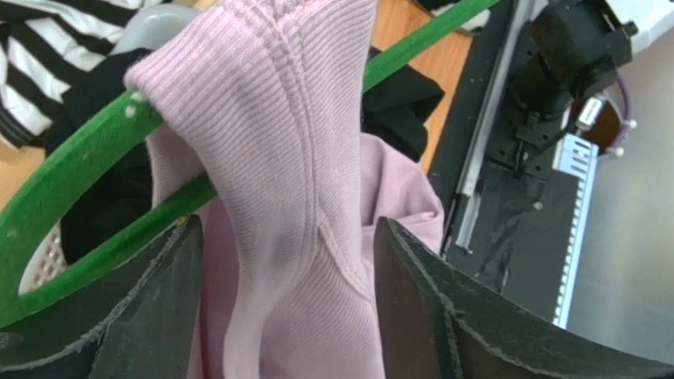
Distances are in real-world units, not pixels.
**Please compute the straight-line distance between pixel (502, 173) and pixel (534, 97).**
8.7 centimeters.

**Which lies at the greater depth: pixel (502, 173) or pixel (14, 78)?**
Pixel (502, 173).

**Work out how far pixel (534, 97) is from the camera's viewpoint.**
62.3 centimeters.

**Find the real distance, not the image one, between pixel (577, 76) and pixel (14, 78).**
50.7 centimeters.

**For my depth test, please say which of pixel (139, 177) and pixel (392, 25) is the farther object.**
Pixel (392, 25).

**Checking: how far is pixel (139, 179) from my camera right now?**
44.0 centimeters.

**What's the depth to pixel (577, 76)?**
55.0 centimeters.

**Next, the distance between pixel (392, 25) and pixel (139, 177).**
35.9 centimeters.

